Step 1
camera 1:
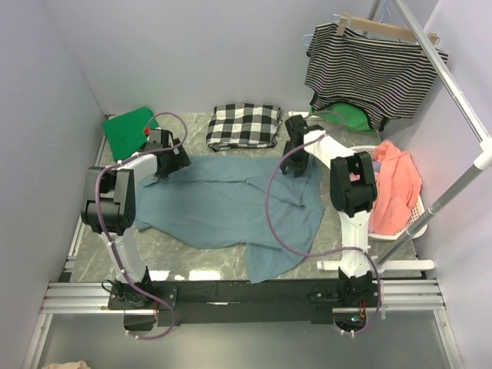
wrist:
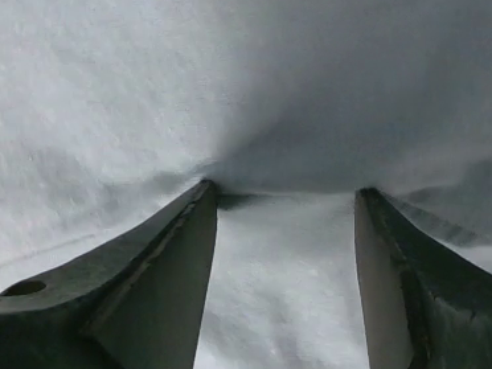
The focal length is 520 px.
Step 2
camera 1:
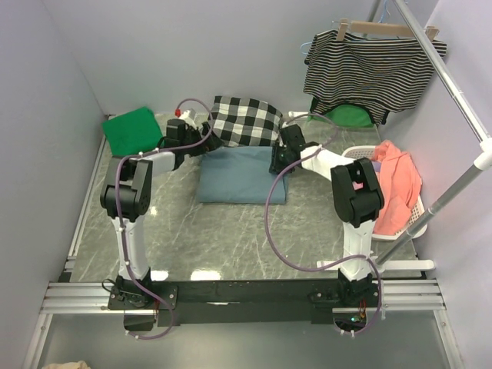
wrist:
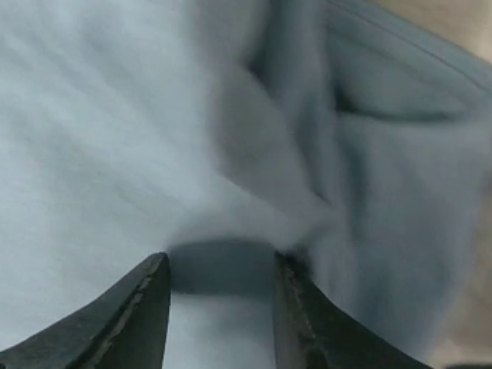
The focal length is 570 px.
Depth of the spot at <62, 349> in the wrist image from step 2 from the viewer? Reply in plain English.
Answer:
In camera coordinates, the spot at <62, 349> in the wrist image from step 2 has a depth of 84mm.
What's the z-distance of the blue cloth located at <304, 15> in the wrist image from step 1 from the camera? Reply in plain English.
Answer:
The distance between the camera and the blue cloth located at <304, 15> in the wrist image from step 1 comes out to 121mm.
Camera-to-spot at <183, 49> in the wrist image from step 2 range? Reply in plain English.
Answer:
The distance between the lens and the spot at <183, 49> in the wrist image from step 2 is 129mm.
